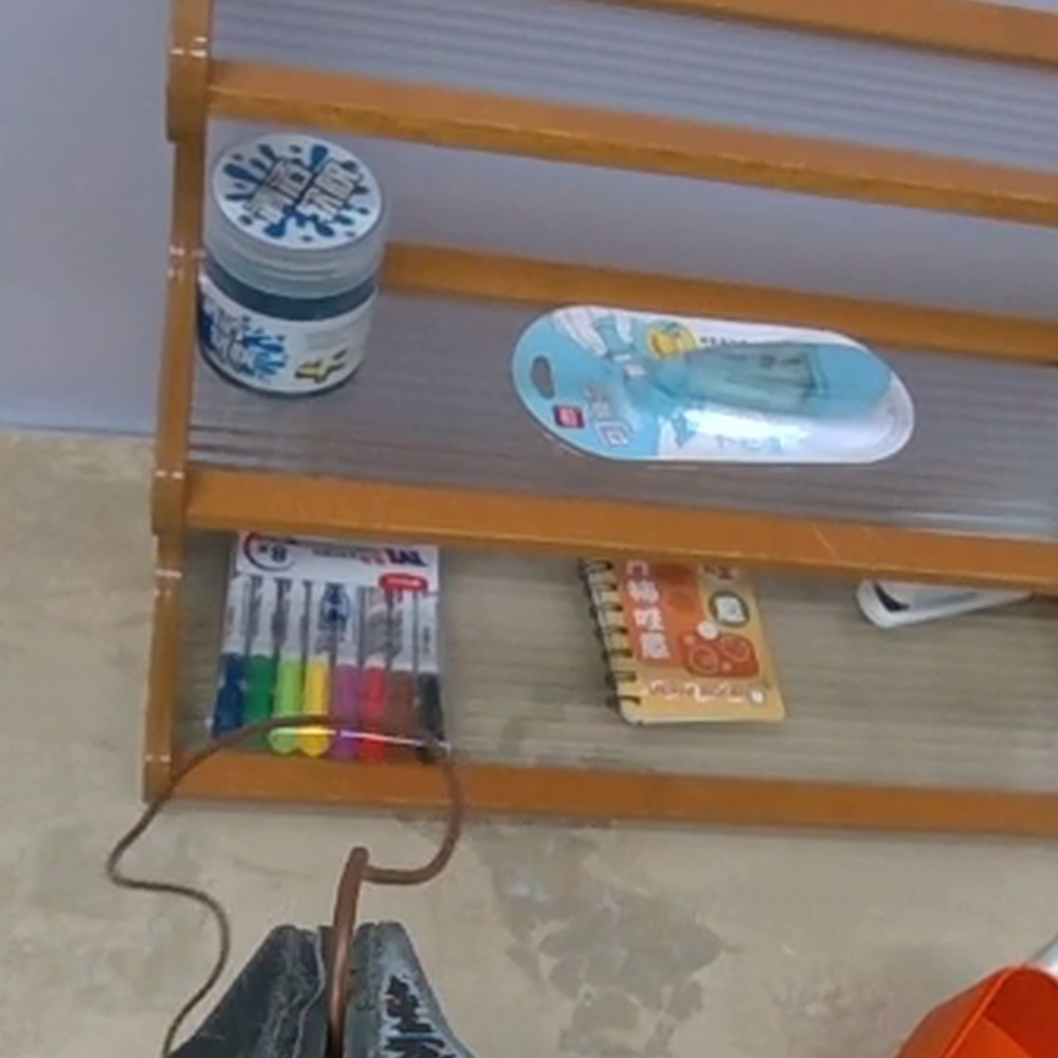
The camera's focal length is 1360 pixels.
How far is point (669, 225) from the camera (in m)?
0.570
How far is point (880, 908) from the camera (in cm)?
62.4
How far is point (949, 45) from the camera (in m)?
0.463
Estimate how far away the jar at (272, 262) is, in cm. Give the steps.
True size ≈ 6.0 cm
Edges: (205, 255), (377, 273)
Size in pixels = √((377 - 205)² + (273 - 255)²) = 173 px
Depth = focal length × true size / size in pixels = 1360 × 6.0 / 173 = 47.2 cm
